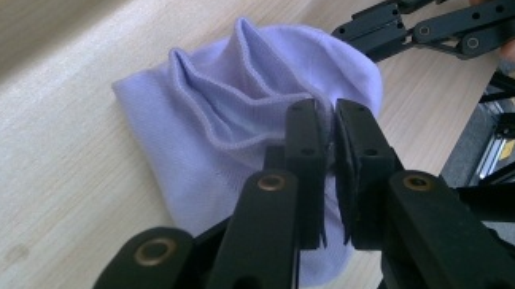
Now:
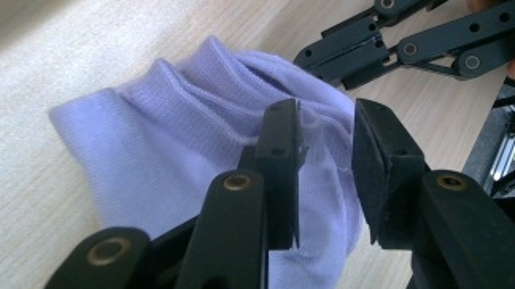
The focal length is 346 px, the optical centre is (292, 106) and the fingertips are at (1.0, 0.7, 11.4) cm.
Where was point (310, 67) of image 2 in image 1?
[345, 41]
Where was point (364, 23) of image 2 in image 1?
[389, 8]
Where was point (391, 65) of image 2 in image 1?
[408, 44]
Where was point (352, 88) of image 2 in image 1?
[375, 60]
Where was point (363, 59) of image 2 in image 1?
[386, 37]
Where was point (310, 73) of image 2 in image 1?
[348, 44]
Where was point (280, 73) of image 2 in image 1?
[327, 42]
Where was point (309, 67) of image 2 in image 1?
[344, 40]
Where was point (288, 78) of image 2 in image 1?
[333, 46]
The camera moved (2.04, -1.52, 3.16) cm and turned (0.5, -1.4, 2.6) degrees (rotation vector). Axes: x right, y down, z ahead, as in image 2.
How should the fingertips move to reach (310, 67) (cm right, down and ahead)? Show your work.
Same point in image 1: (345, 41)
Lens distortion: small
Corrected for the turn = (345, 41) rotated by (-0.5, 1.4, -2.6) degrees = (351, 41)
Parallax in x = 351 - 310 = 41 px
Pixels from centre = 351 - 292 = 59 px
Depth = (focal length * move right - pixels from centre * move ahead) / parallax = (346 * 2.04 - 59 * 3.16) / 41 = (705.84 - 186.44) / 41 = 519.4 / 41 = 12.7 cm
Right of the camera = (x - centre x) * depth / focal length = (310 - 292) * 12.7 / 346 = 0.7 cm
Down from the camera = (y - centre y) * depth / focal length = (67 - 106) * 12.7 / 346 = -1.4 cm
Offset = (right, down, depth) - fingertips = (0.7, -1.4, 12.7) - (1.0, 0.7, 11.4) = (-0.3, -2.1, 1.3) cm
Between the fingers? no
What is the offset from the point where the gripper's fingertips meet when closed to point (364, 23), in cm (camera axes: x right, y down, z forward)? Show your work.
Same point in image 1: (389, 8)
Lens distortion: small
Corrected for the turn = (389, 8) rotated by (-0.5, 1.4, -2.6) degrees = (393, 6)
Parallax in x = 393 - 364 = 29 px
Pixels from centre = 393 - 292 = 101 px
Depth = (focal length * move right - pixels from centre * move ahead) / parallax = (346 * 2.04 - 101 * 3.16) / 29 = (705.84 - 319.16) / 29 = 386.68 / 29 = 13.3 cm
Right of the camera = (x - centre x) * depth / focal length = (364 - 292) * 13.3 / 346 = 2.8 cm
Down from the camera = (y - centre y) * depth / focal length = (23 - 106) * 13.3 / 346 = -3.2 cm
Offset = (right, down, depth) - fingertips = (2.8, -3.2, 13.3) - (1.0, 0.7, 11.4) = (1.8, -3.9, 1.9) cm
Between the fingers? no
